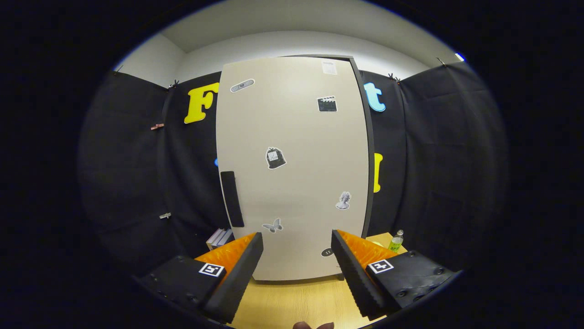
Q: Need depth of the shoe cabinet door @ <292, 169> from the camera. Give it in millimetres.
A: Around 295 millimeters.
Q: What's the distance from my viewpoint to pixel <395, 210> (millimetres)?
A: That's 852 millimeters.
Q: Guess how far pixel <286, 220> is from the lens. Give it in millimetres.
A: Approximately 309 millimeters.
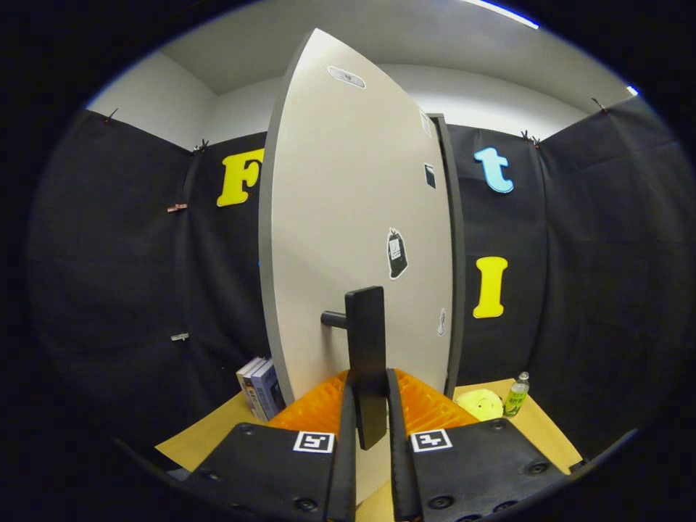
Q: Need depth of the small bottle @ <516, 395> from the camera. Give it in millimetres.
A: Around 392 millimeters.
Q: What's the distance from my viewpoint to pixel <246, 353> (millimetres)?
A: That's 874 millimeters.
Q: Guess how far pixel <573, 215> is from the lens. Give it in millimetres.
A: Approximately 621 millimeters.
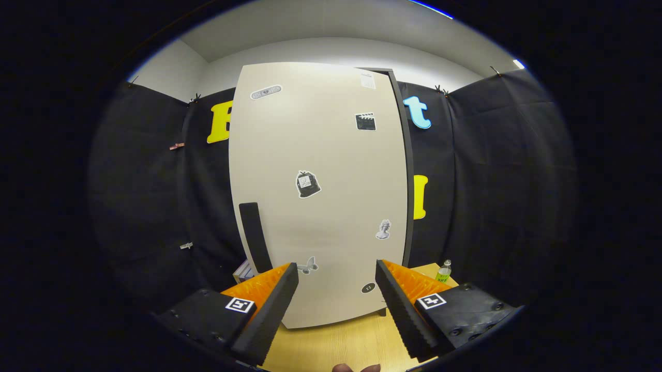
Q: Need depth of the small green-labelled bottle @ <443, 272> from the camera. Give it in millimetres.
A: Around 462 millimeters.
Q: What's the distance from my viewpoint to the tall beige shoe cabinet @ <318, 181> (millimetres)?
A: That's 276 millimeters.
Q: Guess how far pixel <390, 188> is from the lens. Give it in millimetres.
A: Approximately 315 millimeters.
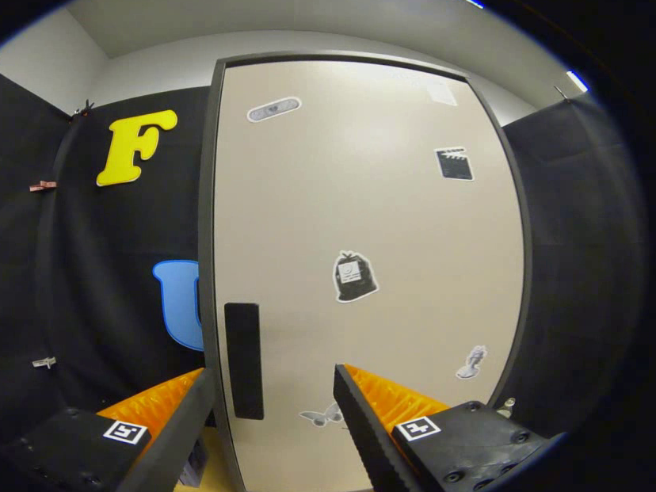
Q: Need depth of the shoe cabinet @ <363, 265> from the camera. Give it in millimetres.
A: Around 246 millimeters.
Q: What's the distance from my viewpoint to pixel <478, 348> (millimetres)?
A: That's 254 millimeters.
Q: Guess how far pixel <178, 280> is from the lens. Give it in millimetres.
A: Approximately 606 millimeters.
